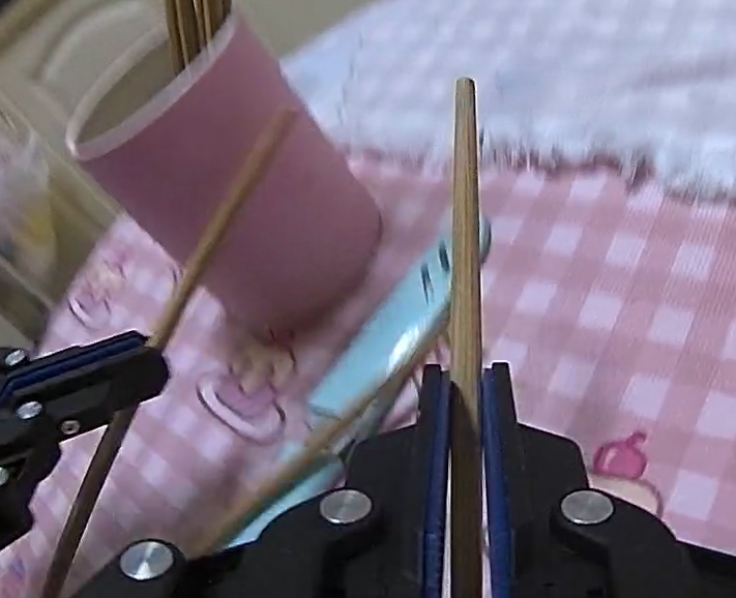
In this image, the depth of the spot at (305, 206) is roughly 23.3 centimetres.
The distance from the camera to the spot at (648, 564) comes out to 6.8 centimetres.
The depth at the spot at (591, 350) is 19.0 centimetres.
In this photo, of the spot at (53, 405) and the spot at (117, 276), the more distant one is the spot at (117, 276).
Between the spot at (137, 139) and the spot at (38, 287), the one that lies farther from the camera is the spot at (38, 287).
